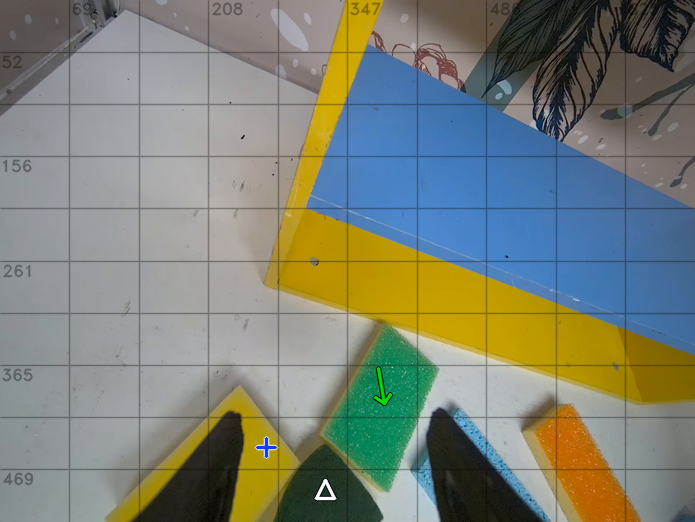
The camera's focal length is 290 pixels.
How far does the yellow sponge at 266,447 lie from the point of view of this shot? 212 millimeters.
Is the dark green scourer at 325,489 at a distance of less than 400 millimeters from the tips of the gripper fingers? Yep.
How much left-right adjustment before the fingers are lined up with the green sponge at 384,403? 47 millimeters right.
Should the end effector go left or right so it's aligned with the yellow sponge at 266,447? Left.
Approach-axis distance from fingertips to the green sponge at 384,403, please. 117 millimeters.
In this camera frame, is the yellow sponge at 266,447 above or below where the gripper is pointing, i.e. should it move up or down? Down.
